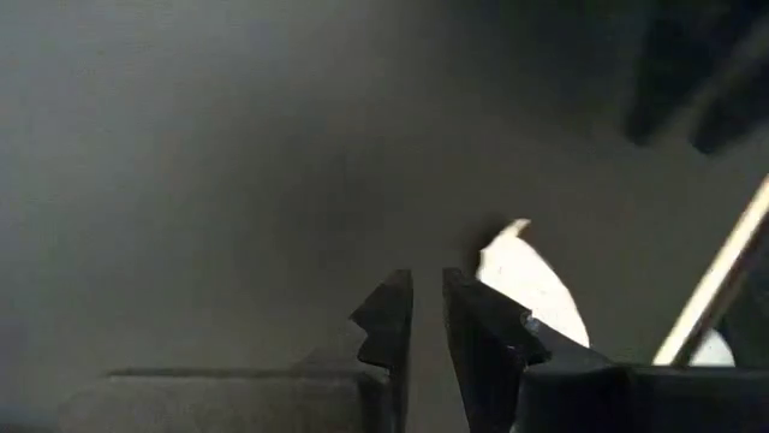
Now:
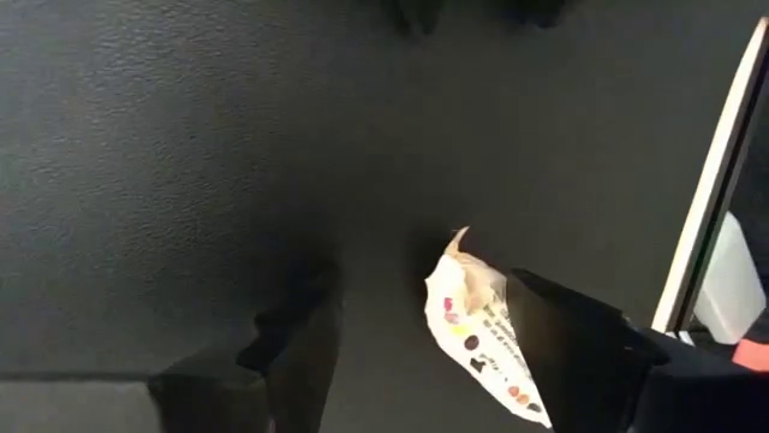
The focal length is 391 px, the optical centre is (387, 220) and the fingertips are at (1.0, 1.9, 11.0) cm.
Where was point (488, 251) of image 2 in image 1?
[540, 245]
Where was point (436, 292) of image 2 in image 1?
[492, 261]
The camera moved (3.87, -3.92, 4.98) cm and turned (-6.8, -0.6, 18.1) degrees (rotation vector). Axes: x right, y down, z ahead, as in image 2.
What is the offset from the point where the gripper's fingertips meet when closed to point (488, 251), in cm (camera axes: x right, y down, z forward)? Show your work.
Same point in image 1: (540, 245)
Lens distortion: small
Without the rotation = (540, 245) rotated by (6.8, 0.6, -18.1) degrees = (539, 149)
Shift in y = 149 - 251 = -102 px
Pixels from centre = 149 - 220 = -71 px
Depth = (focal length × move down - pixels from centre × move ahead) / shift = (391 × (-3.92) - (-71) × 4.98) / (-102) = (-1532.72 - (-353.58)) / (-102) = -1179.14 / (-102) = 11.6 cm
Right of the camera = (x - centre x) × depth / focal length = (488 - 387) × 11.6 / 391 = 3.0 cm
Down from the camera = (y - centre y) × depth / focal length = (251 - 220) × 11.6 / 391 = 0.9 cm
Offset = (right, down, depth) - fingertips = (3.0, 0.9, 11.6) - (1.0, 1.9, 11.0) = (2.0, -1.0, 0.6) cm
Between the fingers? maybe
